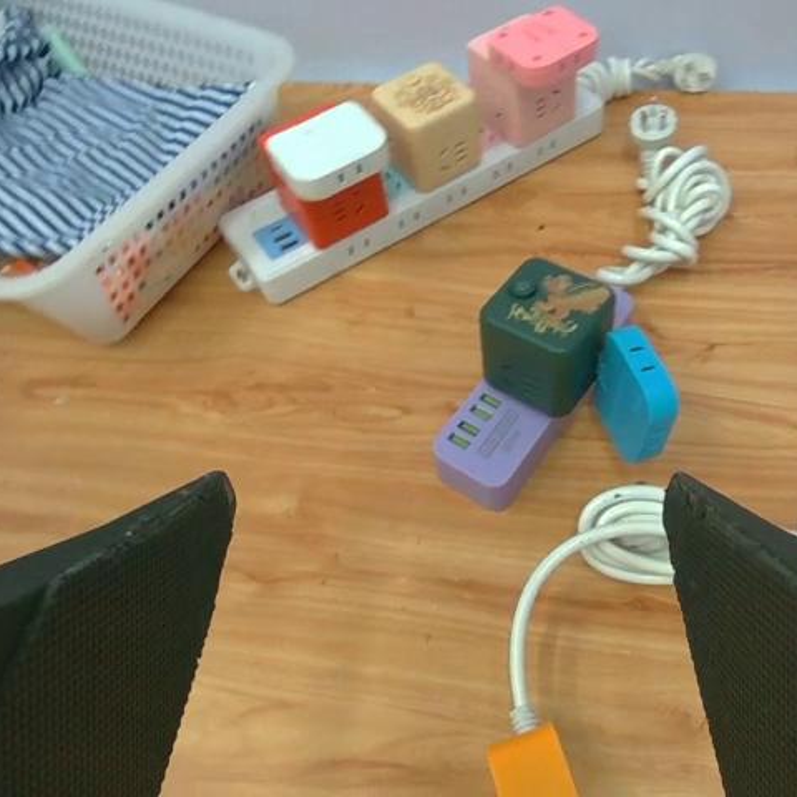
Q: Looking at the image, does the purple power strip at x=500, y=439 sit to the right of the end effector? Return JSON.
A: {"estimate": true}
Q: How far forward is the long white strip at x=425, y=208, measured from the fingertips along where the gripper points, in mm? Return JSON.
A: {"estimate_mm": 356}
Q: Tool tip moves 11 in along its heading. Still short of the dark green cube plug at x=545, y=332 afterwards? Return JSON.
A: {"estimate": false}
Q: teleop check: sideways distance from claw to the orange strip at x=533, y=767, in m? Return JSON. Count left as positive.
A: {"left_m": -0.030}
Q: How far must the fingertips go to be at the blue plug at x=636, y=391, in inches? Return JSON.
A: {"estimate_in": 8.6}
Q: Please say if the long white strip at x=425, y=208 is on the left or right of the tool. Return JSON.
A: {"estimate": "left"}
